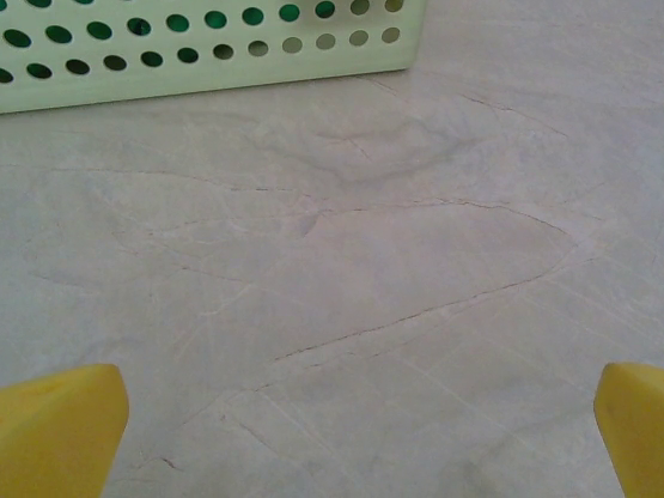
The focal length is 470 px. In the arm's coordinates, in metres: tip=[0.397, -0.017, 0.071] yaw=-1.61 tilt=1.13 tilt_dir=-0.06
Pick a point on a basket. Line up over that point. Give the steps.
Basket: at (198, 13)
Spot straight below the gripper: (350, 449)
Gap right in the picture ≈ -0.059 m
Gap up in the picture ≈ 0.135 m
Picture right, in the arm's axes = (cos(yaw), sin(yaw)) = (cos(-1.61), sin(-1.61)) = (-0.039, -0.999)
Picture up, in the arm's axes = (-sin(yaw), cos(yaw)) = (0.999, -0.039)
Move = gap right × picture right + gap up × picture up = -0.059 × (-0.039, -0.999) + 0.135 × (0.999, -0.039) = (0.137, 0.054) m
New position = tip + move = (0.397, -0.017) + (0.137, 0.054) = (0.534, 0.037) m
Distance to move = √(0.137² + 0.054²) = 0.147 m
Lined up to begin with (within 0.02 m)? 0.147 ≥ 0.02, so no
